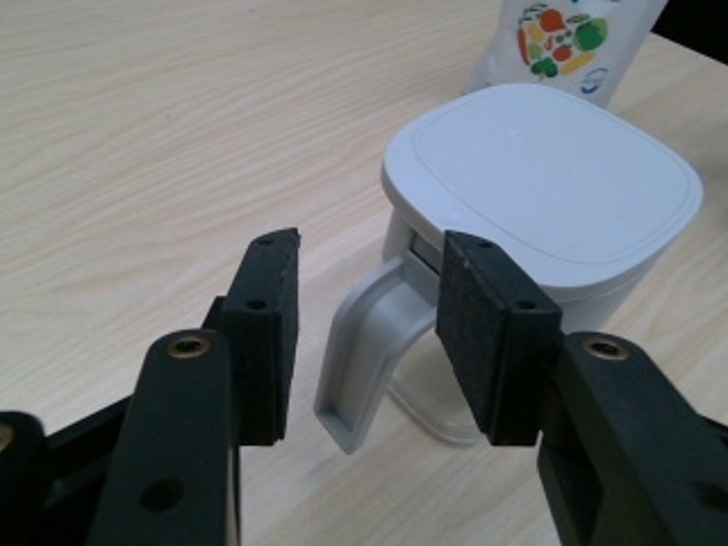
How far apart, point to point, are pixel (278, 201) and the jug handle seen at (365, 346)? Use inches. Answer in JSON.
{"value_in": 6.4}
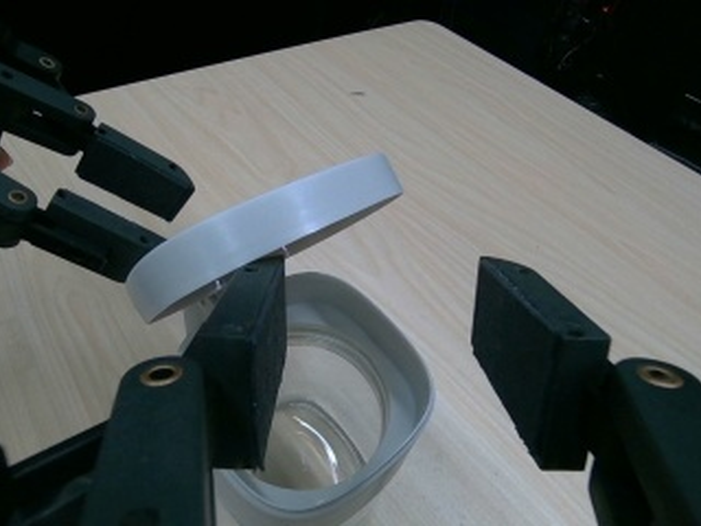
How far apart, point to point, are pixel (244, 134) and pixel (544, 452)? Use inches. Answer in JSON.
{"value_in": 14.7}
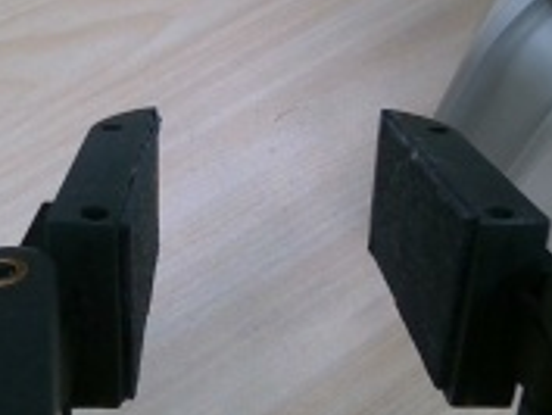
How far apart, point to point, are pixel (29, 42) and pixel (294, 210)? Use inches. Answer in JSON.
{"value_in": 4.3}
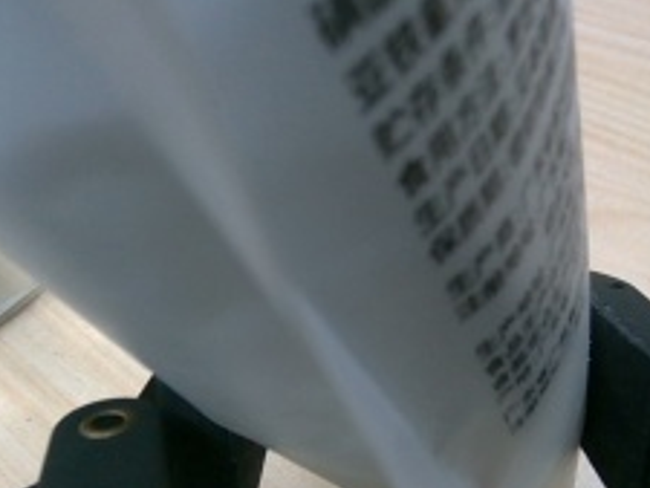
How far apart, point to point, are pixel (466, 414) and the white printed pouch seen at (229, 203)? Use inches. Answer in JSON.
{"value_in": 1.4}
